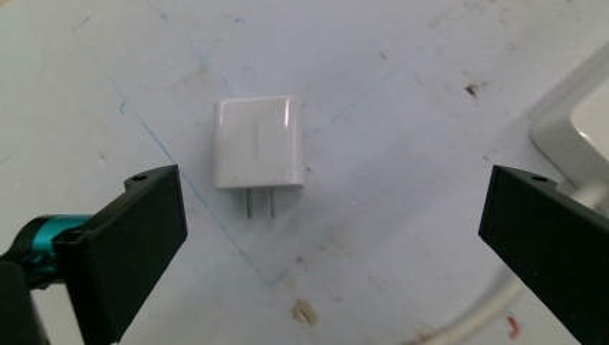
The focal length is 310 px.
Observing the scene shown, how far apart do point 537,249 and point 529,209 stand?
0.033 ft

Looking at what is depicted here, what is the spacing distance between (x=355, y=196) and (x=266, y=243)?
5.8 cm

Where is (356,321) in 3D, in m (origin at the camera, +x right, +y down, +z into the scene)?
(0.028, 0.081, 0.169)

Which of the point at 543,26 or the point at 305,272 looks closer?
the point at 305,272

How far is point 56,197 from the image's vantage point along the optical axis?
185 mm

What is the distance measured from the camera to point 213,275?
17.5 cm

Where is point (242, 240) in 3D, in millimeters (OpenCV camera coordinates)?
(-36, 39, 178)

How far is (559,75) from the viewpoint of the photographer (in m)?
0.190

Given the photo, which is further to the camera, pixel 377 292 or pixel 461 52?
pixel 461 52

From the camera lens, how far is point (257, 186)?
6.13 inches

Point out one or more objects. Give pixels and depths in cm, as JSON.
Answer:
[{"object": "small white plug adapter", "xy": [259, 143], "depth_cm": 16.0}]

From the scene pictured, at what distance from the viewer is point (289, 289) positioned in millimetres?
173

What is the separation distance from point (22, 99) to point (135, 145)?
83 mm

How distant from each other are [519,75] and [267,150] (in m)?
0.162

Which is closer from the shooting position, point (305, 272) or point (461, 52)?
point (305, 272)

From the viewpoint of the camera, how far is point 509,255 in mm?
88

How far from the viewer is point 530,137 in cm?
18.3

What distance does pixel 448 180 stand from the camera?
18.0 centimetres
